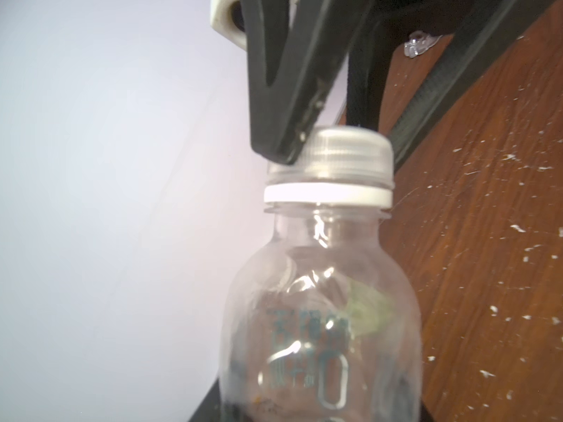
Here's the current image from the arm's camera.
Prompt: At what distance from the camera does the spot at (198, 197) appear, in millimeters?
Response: 533 millimeters.

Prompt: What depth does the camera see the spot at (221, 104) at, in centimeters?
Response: 52.5 centimeters.

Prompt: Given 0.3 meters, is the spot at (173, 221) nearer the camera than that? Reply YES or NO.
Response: NO.

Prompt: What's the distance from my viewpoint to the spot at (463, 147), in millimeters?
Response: 322 millimeters.

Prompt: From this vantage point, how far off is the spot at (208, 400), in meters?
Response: 0.059 meters.

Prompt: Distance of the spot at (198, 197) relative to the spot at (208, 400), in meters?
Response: 0.505 meters.

